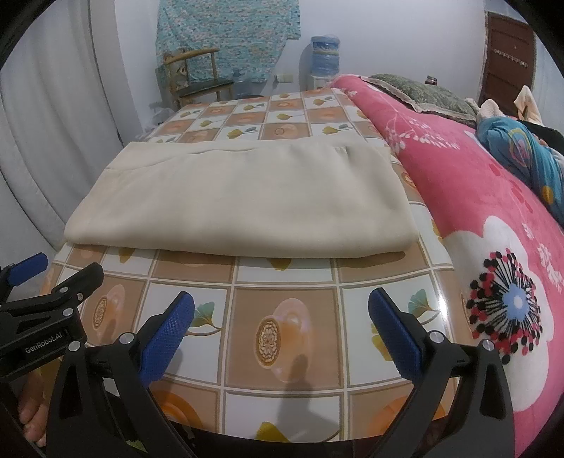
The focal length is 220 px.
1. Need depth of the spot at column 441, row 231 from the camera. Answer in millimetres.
Roughly 222 millimetres.
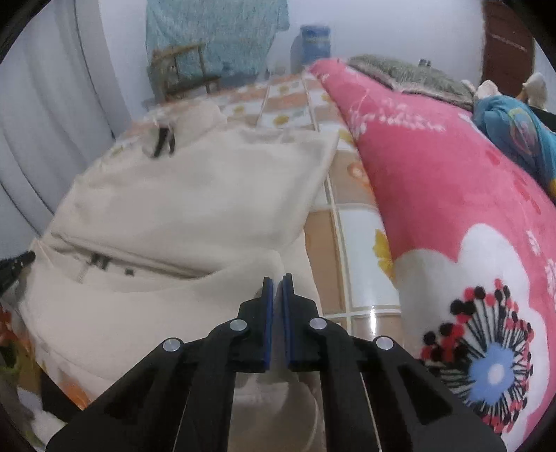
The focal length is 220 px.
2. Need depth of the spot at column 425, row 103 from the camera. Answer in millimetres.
Roughly 368 millimetres.
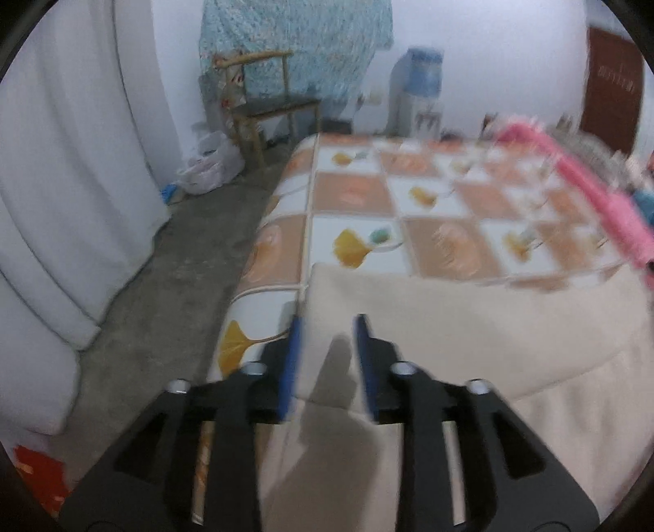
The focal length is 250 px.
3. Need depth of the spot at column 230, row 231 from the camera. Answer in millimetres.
Roughly 1045 millimetres.
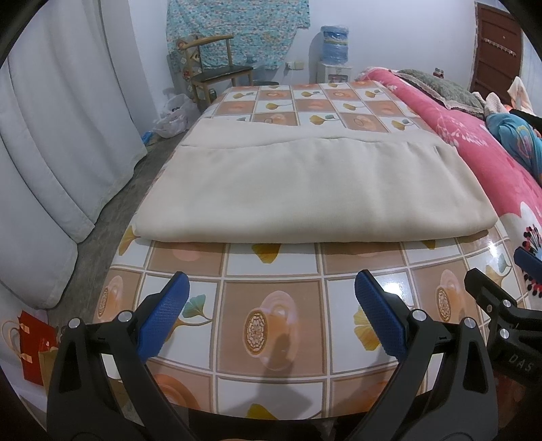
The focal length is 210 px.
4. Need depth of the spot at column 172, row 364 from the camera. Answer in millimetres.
Roughly 146 millimetres.
